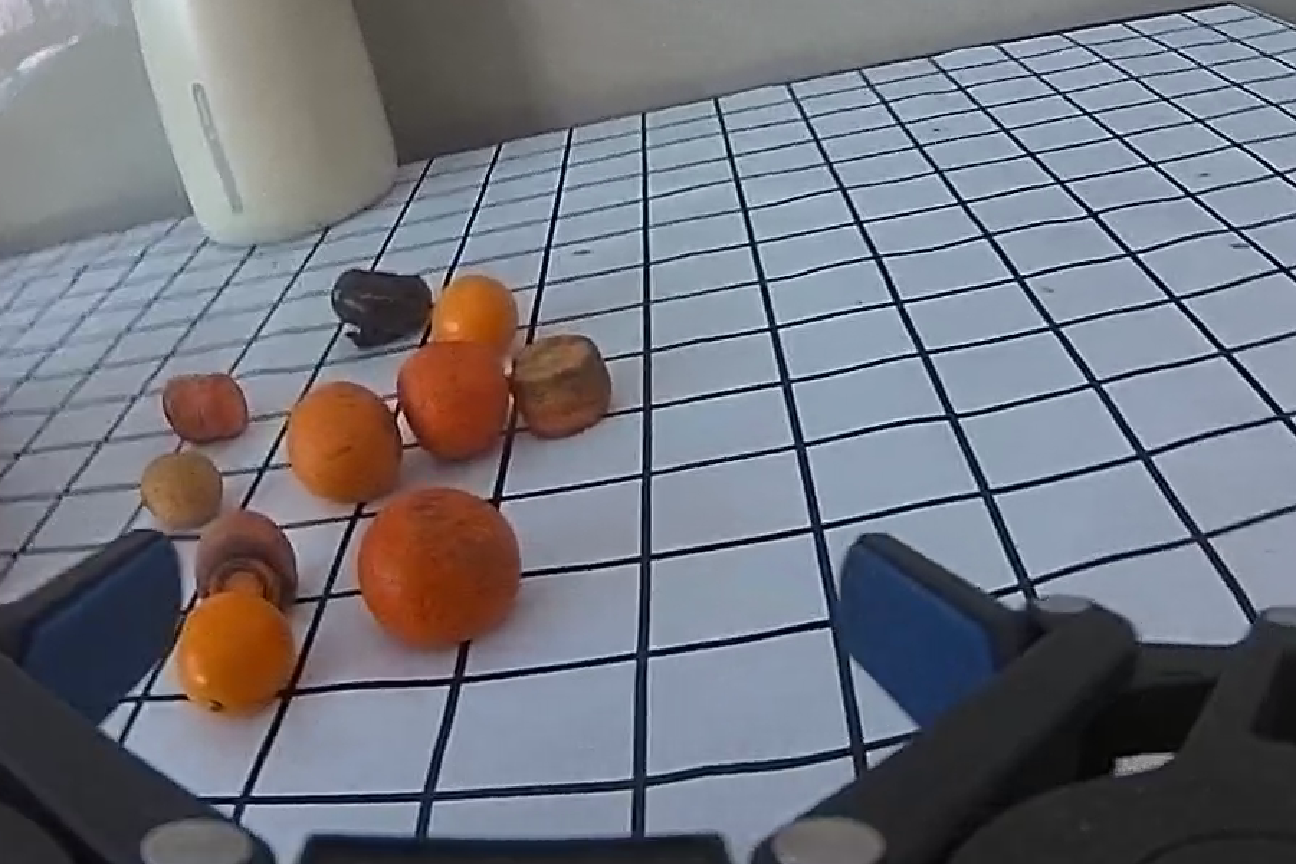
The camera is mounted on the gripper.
**Question:** Suppose the big orange at (439, 565) stays put and the small orange at (235, 651) gets nudged away from it. Seen from the camera, does the small orange at (235, 651) slide right or left?
Options: left | right
**Answer:** left

**Question:** Poking the small orange at (235, 651) so it drifts away from the big orange at (439, 565): left or right side, as the camera sees it?
Options: left | right
**Answer:** right

**Question:** If the robot must push one through a tight opening, which is the riskier choice, the big orange at (439, 565) or the cream thermos jug?
Options: the cream thermos jug | the big orange
**Answer:** the cream thermos jug

**Question:** Scanning this image left to right, as in English, would you reach the cream thermos jug after or before the centre?
Options: after | before
**Answer:** before

**Question:** Held up at the same distance, which would hide a smaller area of the wall behind it, the cream thermos jug or the big orange at (439, 565)?
Options: the cream thermos jug | the big orange
**Answer:** the big orange

**Question:** To centre the cream thermos jug, which direction would be productive to pan, right or left?
Options: right | left
**Answer:** left

